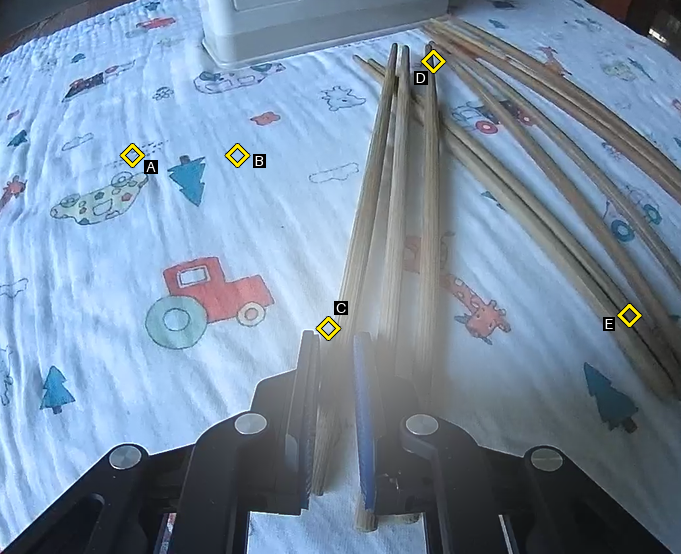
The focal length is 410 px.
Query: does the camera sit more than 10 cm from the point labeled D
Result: yes
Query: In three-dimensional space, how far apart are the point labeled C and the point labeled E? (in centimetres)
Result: approximately 12.0 cm
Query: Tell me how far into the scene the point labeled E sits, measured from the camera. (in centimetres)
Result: approximately 13.3 cm
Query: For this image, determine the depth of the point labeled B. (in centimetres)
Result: approximately 18.0 cm
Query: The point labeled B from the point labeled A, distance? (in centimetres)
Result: approximately 5.9 cm
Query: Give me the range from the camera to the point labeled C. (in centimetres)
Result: approximately 13.6 cm
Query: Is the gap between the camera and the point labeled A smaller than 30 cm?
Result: yes
